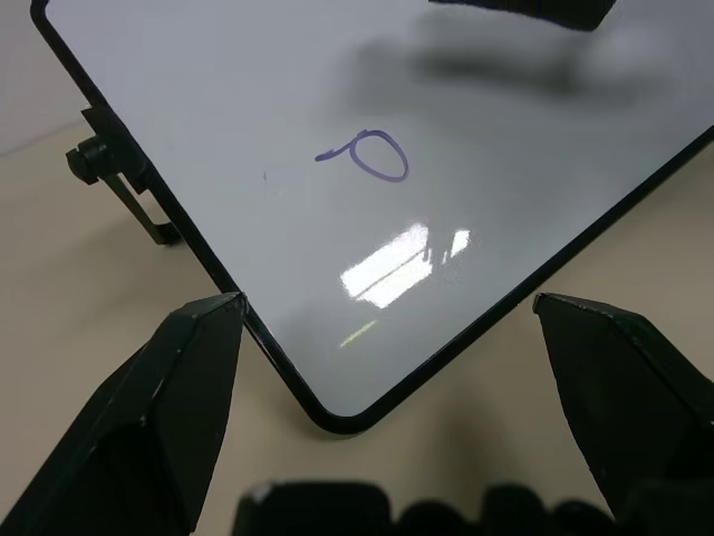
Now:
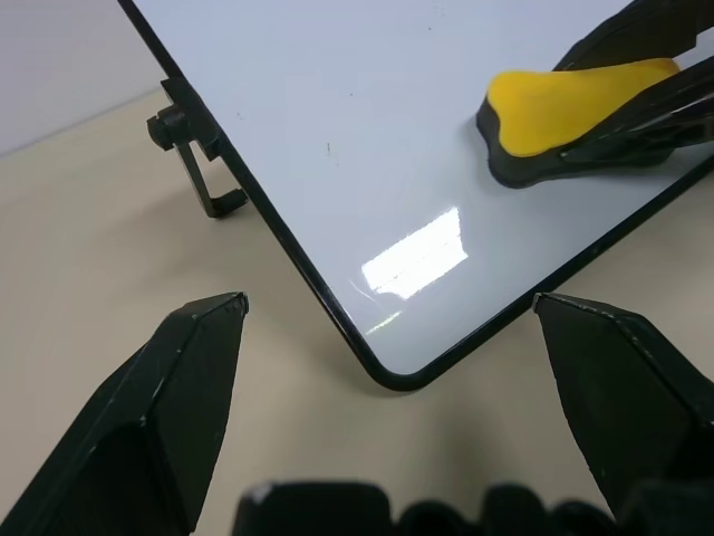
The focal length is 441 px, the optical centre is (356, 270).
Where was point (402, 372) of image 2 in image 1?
[345, 414]
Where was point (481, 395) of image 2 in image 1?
[430, 433]
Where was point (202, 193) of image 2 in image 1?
[144, 222]
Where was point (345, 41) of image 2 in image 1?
[280, 65]
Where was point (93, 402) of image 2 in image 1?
on the gripper
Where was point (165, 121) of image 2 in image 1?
[85, 154]
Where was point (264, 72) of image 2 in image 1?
[195, 98]
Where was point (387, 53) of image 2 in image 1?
[325, 75]
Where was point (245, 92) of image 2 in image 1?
[174, 119]
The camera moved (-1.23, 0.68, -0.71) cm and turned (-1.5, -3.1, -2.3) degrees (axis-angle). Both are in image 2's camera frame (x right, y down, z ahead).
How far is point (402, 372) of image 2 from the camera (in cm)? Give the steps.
In image 1: (345, 414)
Lens distortion: small
With the camera's turn undone = (345, 414) rotated by (1.5, 3.1, 2.3) degrees = (363, 401)
Parallax in x = 363 - 402 = -39 px
Pixels from centre = 363 - 356 = 7 px
Depth = (focal length * move right - pixels from centre * move ahead) / parallax = (441 * (-1.23) - 7 * (-0.71)) / (-39) = (-542.43 - (-4.97)) / (-39) = -537.46 / (-39) = 13.8 cm
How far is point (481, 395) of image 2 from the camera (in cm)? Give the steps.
In image 1: (430, 433)
Lens distortion: small
With the camera's turn undone = (430, 433) rotated by (1.5, 3.1, 2.3) degrees = (448, 425)
Parallax in x = 448 - 481 = -33 px
Pixels from centre = 448 - 356 = 92 px
Depth = (focal length * move right - pixels from centre * move ahead) / parallax = (441 * (-1.23) - 92 * (-0.71)) / (-33) = (-542.43 - (-65.32)) / (-33) = -477.11 / (-33) = 14.5 cm
